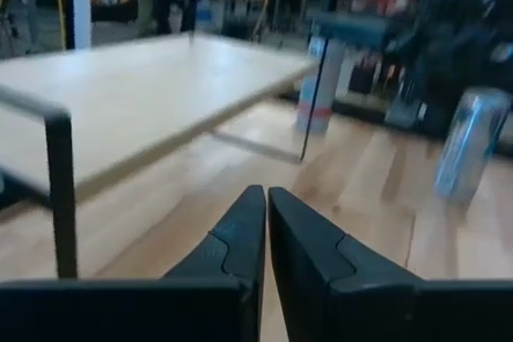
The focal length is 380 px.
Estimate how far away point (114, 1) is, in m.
5.184
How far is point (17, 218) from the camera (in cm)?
36.6
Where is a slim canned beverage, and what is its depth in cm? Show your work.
Pixel: (479, 117)
Edges: (448, 200), (490, 89)
Size in pixels = √((490 - 448)² + (200 - 89)²) = 119 px
Real size ≈ 14.6 cm
Depth = focal length × real size / size in pixels = 380 × 14.6 / 119 = 46.6 cm
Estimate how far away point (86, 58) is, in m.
0.370
